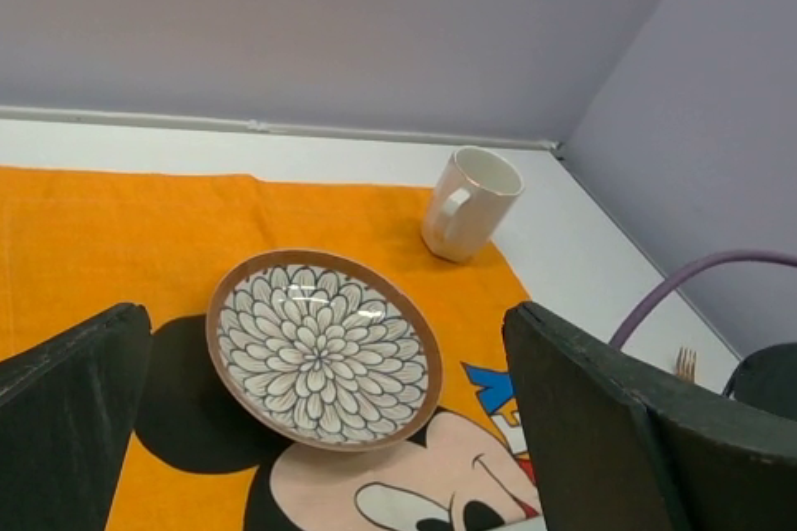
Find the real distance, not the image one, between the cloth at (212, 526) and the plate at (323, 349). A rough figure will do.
Roughly 18 cm
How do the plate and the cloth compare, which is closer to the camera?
The cloth
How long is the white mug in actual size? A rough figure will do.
Roughly 13 cm
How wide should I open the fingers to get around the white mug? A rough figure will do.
Roughly 8 cm
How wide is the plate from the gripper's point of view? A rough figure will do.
Roughly 20 cm
